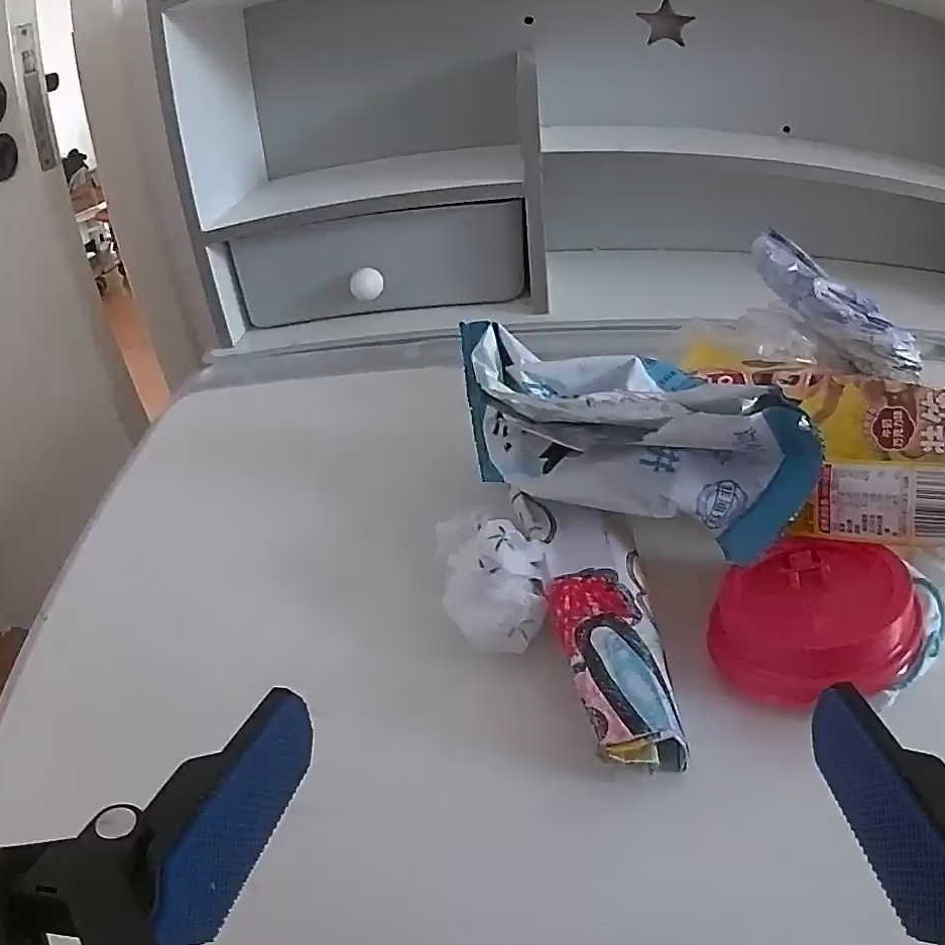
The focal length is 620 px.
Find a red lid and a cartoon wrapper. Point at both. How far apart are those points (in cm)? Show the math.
Red lid: pixel (818, 616), depth ≈ 19.8 cm
Cartoon wrapper: pixel (600, 611), depth ≈ 21.3 cm
Offset in the image plane ≈ 7.4 cm
Depth offset = 21.3 - 19.8 = 1.5 cm
Total distance = √(offset in the image plane² + depth offset²) = √(7.4² + 1.5²) = 7.6 cm
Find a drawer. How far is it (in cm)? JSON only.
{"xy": [460, 251], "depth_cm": 41.8}
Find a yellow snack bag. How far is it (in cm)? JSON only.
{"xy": [914, 457], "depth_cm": 20.2}
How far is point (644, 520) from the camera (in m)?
0.28
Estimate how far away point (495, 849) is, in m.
0.18
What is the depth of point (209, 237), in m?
0.37
